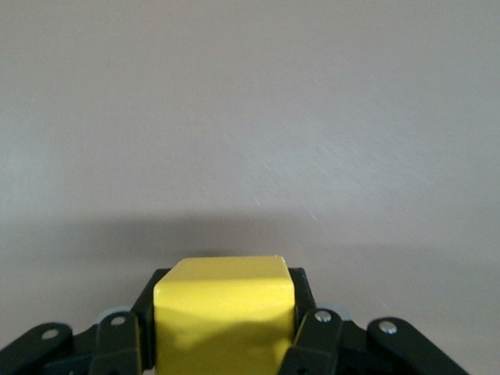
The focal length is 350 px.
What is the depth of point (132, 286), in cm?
26.0
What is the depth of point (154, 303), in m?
0.129
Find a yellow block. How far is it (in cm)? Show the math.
Position in the image: (224, 309)
Edge pixels: (155, 315), (293, 315)
Span in the image = 293 − 155 = 138 px
Physical span ≈ 4.8 cm
Depth = focal length × physical span ÷ span in the image = 350 × 4.8 ÷ 138 = 12.2 cm
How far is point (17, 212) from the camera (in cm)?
26.9
